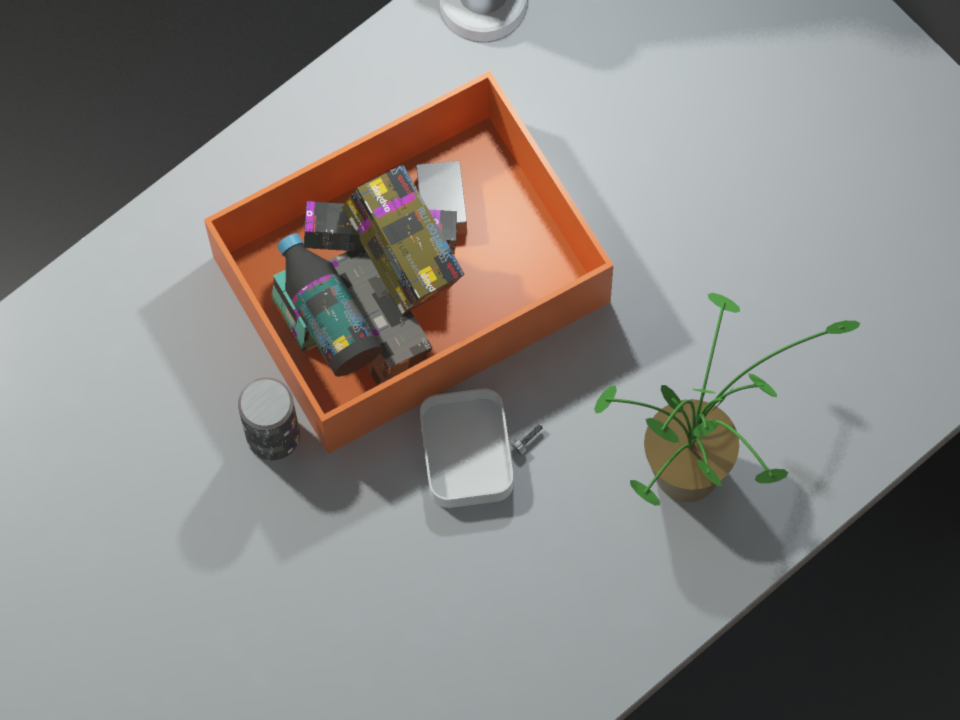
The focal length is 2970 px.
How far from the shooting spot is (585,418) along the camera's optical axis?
11.904 ft

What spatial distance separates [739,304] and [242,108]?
136.3 cm

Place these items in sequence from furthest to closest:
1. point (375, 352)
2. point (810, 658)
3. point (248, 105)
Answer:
1. point (248, 105)
2. point (810, 658)
3. point (375, 352)

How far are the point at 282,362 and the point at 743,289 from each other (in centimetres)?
58.3

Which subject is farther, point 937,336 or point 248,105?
point 248,105

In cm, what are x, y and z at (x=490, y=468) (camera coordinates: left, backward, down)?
(-1.3, -360.4, 13.2)

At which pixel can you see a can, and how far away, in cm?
(269, 418), 350.4 cm

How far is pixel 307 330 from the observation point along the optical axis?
3598mm

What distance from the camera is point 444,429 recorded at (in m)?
3.62

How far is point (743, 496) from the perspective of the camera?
141.38 inches

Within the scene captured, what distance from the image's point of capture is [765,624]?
448.2 cm

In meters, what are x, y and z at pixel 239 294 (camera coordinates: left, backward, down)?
(0.295, -3.644, -0.080)

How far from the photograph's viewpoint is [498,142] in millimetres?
3757

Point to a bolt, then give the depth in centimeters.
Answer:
(525, 440), 360.6 centimeters

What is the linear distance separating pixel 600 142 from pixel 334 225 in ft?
1.28

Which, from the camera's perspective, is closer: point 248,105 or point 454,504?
point 454,504

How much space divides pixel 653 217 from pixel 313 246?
0.44 meters

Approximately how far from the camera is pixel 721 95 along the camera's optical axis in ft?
12.40

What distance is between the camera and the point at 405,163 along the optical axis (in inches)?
147.55
